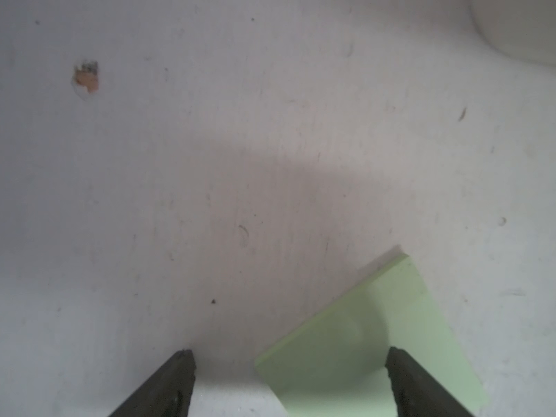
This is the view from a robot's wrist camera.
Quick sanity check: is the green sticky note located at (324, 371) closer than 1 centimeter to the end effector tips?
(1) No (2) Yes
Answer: (1)
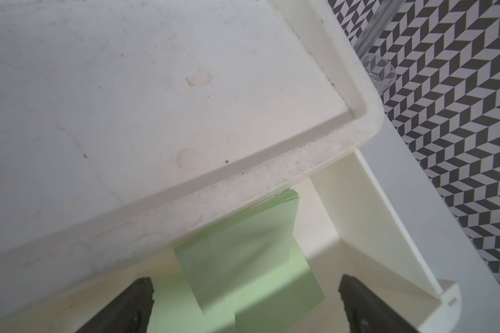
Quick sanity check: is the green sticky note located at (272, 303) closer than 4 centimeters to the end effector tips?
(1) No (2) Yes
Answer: (1)
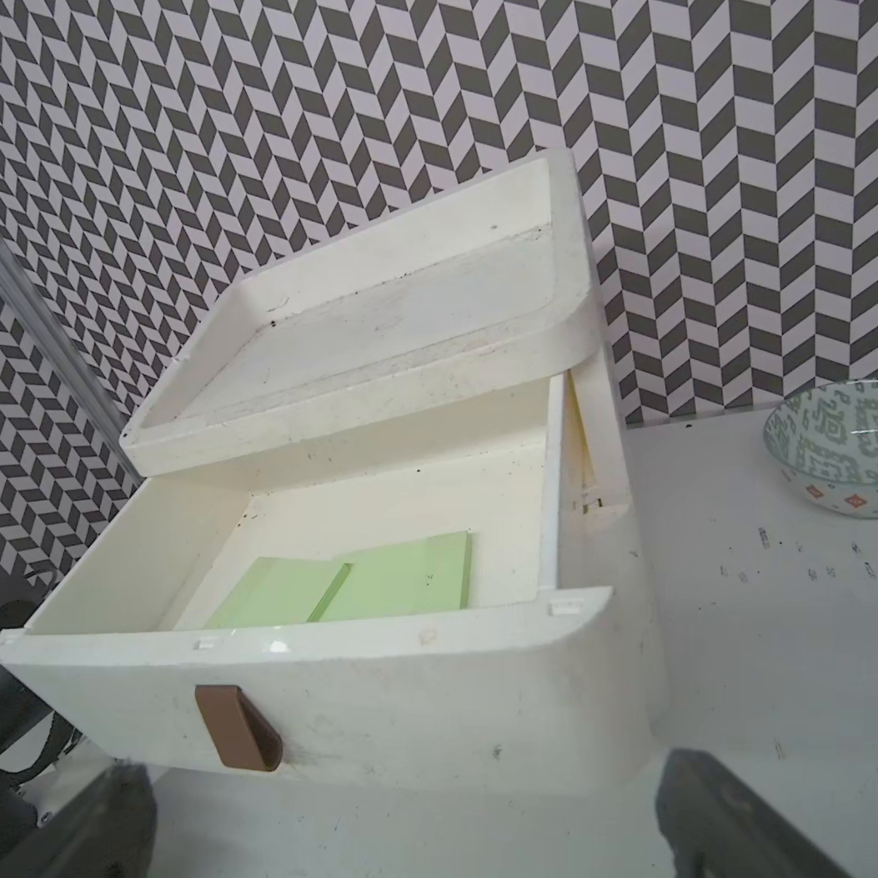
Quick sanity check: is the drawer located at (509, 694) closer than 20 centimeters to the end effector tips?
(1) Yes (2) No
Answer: (1)
